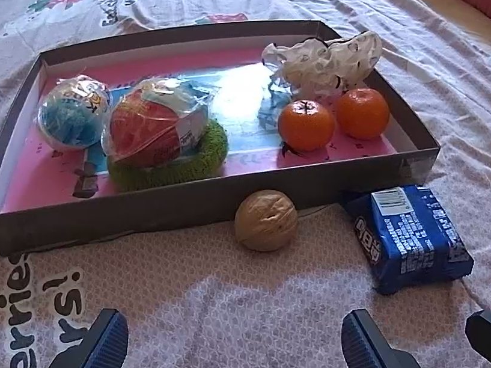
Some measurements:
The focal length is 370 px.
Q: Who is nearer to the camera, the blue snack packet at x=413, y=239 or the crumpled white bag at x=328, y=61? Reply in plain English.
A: Looks like the blue snack packet.
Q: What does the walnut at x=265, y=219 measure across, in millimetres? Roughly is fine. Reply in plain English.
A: Best guess: 34 mm.
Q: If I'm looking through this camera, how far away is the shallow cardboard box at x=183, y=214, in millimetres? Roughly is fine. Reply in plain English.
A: About 208 mm from the camera.
